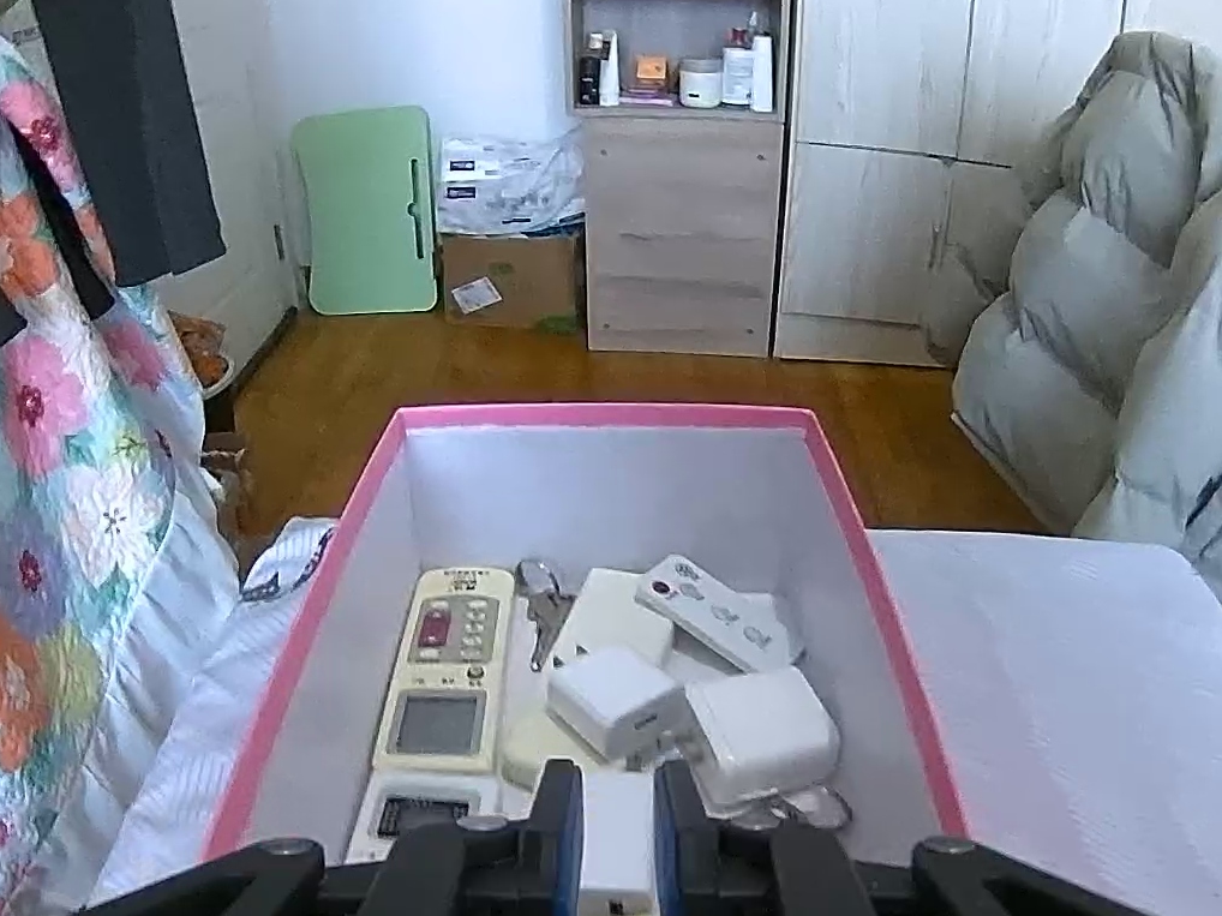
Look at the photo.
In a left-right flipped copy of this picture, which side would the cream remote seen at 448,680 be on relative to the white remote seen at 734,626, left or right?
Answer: right
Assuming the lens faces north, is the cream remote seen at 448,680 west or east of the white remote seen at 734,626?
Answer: west
